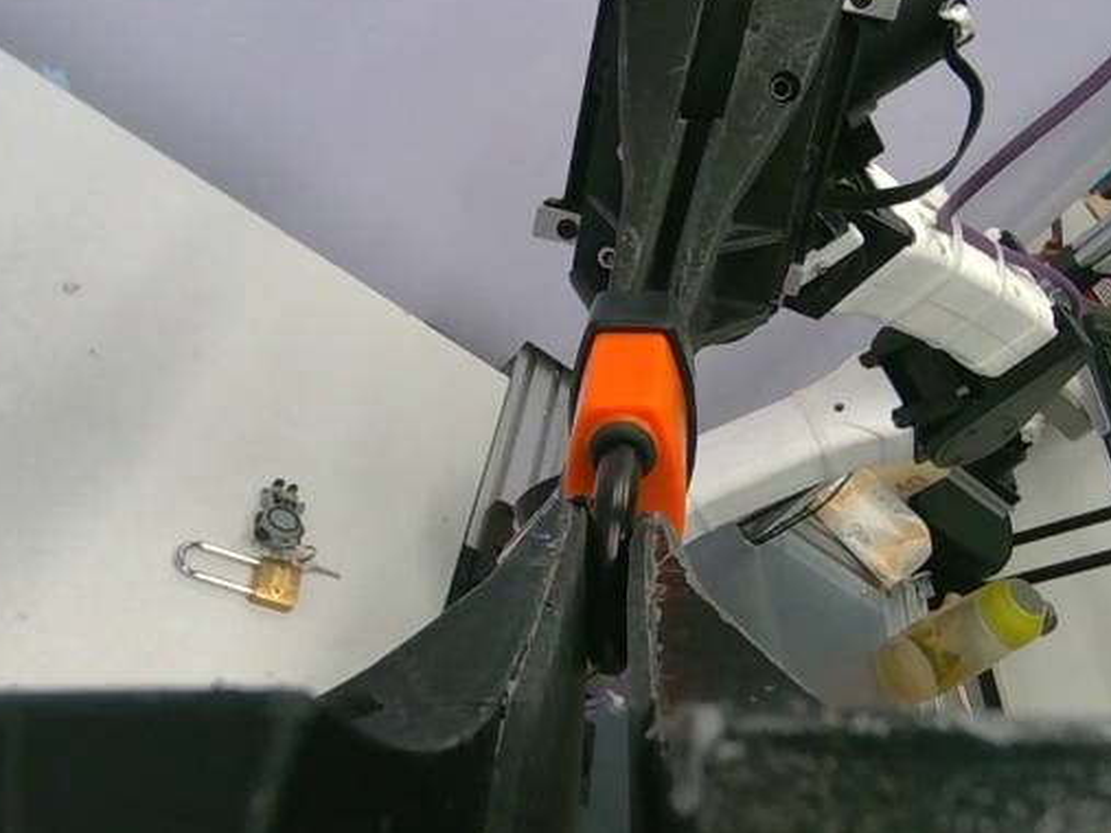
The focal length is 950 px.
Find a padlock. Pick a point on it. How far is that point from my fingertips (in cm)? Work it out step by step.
Where the fingertips would meet: pixel (610, 525), depth ≈ 14.9 cm
Padlock: pixel (270, 590), depth ≈ 58.4 cm
Ahead = object depth − fingertip depth = 58.4 − 14.9 = 43.5 cm
Right of the fingertips ≈ -22.5 cm
Down from the fingertips ≈ 9.0 cm
Total distance = √(ahead² + right² + down²) = √(43.5² + (-22.5)² + 9.0²) = 49.8 cm
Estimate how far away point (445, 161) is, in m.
0.805
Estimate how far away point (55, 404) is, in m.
0.571
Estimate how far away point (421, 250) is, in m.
0.860
